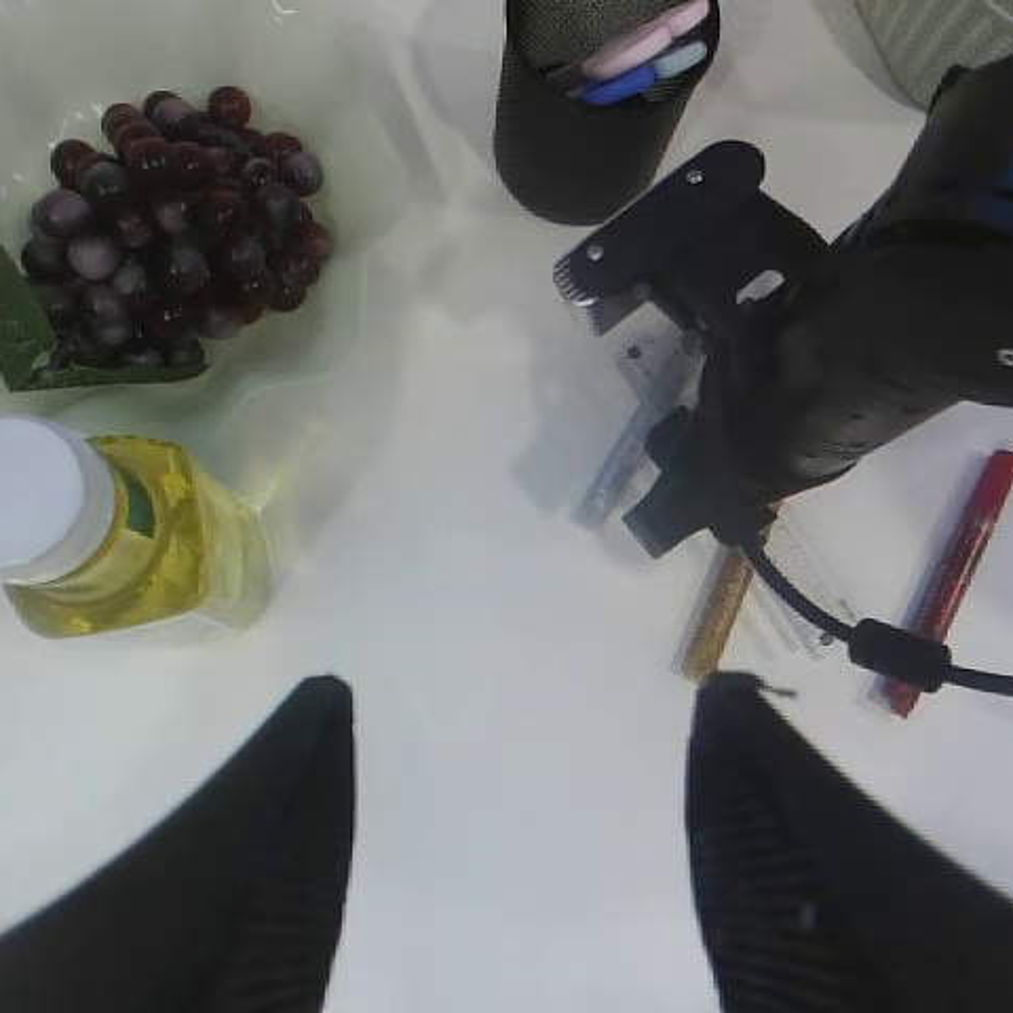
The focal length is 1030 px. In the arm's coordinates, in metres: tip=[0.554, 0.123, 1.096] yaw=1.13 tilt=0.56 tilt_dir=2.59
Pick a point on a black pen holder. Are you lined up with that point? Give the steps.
Black pen holder: pixel (579, 165)
Going straight down, the gripper lands at: (454, 692)
Offset right in the image ≈ 0.047 m
Offset up in the image ≈ 0.218 m
Image right, in the arm's axes = (cos(yaw), sin(yaw)) = (cos(1.13), sin(1.13)) = (0.427, 0.904)
Image up, in the arm's axes = (-sin(yaw), cos(yaw)) = (-0.904, 0.427)
Move = offset right · image right + offset up · image up = 0.047 · (0.427, 0.904) + 0.218 · (-0.904, 0.427) = (-0.177, 0.136) m
Goal = tip + move = (0.554, 0.123) + (-0.177, 0.136) = (0.377, 0.259) m
Distance to move = √((-0.177)² + 0.136²) = 0.223 m
Lined up (within 0.02 m)? 0.223 ≥ 0.02, so no
